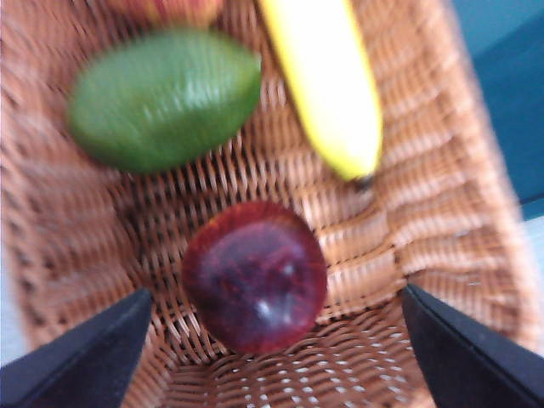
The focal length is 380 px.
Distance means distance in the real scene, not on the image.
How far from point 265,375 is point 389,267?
0.088 meters

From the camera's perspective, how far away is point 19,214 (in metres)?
0.147

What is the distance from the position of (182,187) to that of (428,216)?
0.127m

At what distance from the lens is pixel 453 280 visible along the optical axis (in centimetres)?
18.7

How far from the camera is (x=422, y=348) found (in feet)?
0.352

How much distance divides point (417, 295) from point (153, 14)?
0.153 meters

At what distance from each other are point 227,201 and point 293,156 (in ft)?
0.144

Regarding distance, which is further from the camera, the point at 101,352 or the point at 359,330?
the point at 359,330

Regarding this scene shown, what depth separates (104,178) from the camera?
185mm

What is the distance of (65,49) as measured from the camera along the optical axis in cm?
18.3

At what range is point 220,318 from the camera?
14.4 cm

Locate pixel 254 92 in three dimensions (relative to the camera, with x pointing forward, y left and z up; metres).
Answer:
(0.177, 0.011, 0.051)

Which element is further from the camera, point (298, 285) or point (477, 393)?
point (298, 285)

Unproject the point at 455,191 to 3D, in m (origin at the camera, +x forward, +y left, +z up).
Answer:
(0.177, -0.081, 0.006)

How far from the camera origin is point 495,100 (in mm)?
239

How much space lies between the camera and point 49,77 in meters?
0.168

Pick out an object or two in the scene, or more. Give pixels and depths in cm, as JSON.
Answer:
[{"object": "banana", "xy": [327, 85], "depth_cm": 18.0}, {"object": "green fruit", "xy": [163, 97], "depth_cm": 15.6}]

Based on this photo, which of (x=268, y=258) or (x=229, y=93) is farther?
(x=229, y=93)
